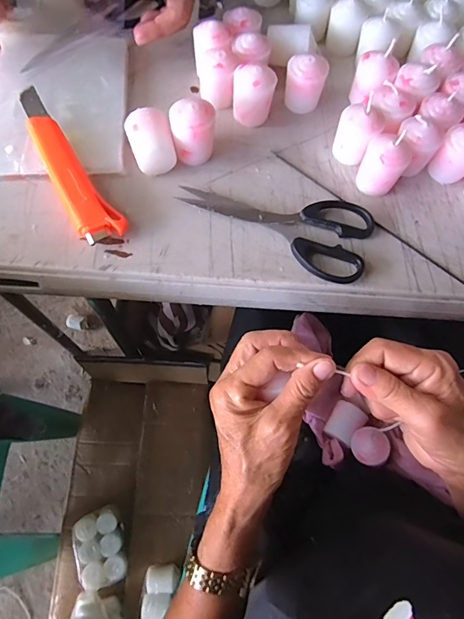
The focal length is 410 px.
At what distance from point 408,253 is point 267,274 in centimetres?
12.6

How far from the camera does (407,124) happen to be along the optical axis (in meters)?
0.358

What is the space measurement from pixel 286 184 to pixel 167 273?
141 mm

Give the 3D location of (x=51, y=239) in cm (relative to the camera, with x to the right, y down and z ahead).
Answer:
(-15.3, -5.9, 34.4)

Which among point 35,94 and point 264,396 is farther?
point 35,94

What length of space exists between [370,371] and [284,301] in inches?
4.20

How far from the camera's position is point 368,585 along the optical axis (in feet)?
0.682

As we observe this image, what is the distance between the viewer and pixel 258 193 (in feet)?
1.216

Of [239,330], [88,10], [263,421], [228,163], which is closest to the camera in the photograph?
[263,421]

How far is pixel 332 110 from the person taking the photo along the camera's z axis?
0.416 m

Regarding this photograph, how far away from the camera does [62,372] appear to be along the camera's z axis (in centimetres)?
103.7

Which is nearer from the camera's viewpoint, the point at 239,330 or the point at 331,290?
the point at 331,290

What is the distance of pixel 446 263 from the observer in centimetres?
35.4

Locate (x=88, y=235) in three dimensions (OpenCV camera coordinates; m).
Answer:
(-0.117, -0.060, 0.333)

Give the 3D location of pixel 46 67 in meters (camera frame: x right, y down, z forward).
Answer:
(-0.182, -0.237, 0.400)

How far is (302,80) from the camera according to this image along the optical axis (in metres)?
0.380

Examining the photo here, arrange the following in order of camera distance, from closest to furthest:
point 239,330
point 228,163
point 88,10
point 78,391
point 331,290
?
point 331,290
point 228,163
point 88,10
point 239,330
point 78,391

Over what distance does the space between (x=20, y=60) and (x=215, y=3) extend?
0.229 m

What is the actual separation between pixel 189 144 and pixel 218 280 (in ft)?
0.401

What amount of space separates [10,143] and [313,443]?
1.375ft

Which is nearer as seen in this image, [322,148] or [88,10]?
[322,148]

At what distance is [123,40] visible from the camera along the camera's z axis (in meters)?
0.428

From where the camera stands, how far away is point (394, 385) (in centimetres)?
27.2
